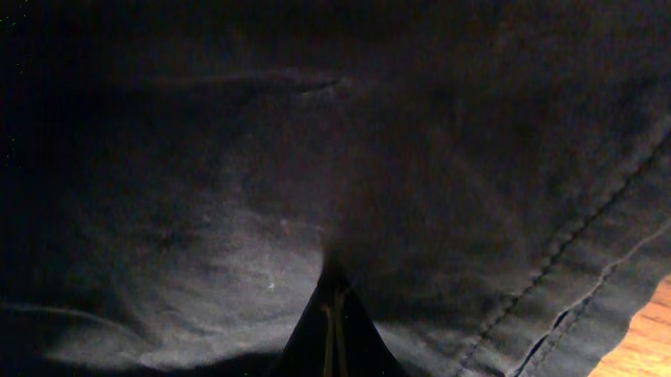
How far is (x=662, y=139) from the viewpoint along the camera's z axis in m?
0.07

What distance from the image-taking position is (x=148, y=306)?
111 millimetres

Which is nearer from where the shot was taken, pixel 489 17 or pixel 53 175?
pixel 489 17

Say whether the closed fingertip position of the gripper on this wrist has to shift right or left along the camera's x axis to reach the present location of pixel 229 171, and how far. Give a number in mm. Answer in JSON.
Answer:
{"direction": "left", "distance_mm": 27}

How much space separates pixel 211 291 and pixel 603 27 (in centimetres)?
11.6

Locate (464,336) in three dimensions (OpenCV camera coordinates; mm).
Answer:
(38, 43, 97)

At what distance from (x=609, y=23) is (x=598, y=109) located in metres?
0.02

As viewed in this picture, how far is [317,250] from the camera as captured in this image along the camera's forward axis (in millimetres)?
94

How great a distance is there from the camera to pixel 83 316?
0.12 metres

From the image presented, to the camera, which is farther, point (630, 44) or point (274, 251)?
point (274, 251)

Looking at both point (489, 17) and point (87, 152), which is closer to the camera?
point (489, 17)

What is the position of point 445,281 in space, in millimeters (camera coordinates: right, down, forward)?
(30, 26, 92)

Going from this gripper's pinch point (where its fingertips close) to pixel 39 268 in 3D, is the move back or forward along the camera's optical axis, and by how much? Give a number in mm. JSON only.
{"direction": "forward", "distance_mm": 20}

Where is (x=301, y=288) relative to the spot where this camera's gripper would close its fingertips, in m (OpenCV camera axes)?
(-0.009, -0.005, 0.004)

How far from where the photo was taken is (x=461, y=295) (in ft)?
0.30

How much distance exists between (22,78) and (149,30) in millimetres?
42

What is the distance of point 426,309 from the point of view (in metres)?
0.10

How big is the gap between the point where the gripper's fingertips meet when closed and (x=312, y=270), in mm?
12

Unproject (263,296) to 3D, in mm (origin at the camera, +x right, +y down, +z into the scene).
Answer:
(-21, 33, 102)

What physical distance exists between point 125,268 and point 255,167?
5.8 centimetres

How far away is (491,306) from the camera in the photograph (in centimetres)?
9.2

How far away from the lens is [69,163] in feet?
0.32

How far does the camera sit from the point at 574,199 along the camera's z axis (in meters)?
0.08

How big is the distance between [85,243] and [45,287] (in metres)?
0.03

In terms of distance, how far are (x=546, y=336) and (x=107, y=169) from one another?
0.13m
